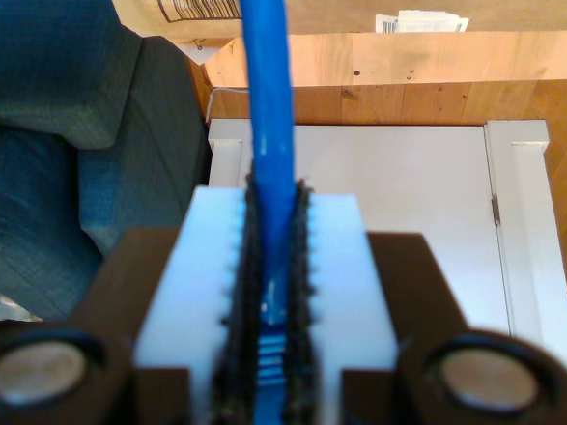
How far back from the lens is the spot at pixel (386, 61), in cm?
Maybe 68.0 centimetres.

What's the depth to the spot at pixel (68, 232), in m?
It's roughly 1.106 metres from the lens.

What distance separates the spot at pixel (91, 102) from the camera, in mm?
Roughly 1088 millimetres from the viewpoint.

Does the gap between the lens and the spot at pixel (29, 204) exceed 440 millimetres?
Yes

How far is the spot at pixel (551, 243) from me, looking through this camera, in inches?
72.8 inches, roughly.

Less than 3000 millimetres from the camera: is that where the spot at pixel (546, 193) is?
Yes

